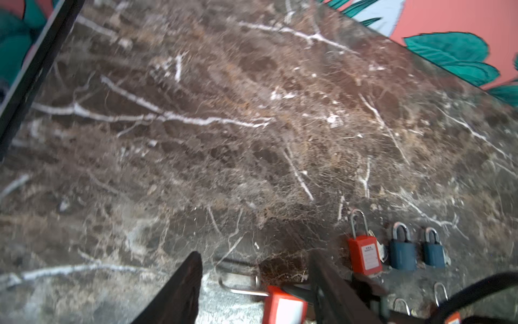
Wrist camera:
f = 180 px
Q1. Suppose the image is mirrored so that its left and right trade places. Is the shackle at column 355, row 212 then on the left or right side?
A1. left

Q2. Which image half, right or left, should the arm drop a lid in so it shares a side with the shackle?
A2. right

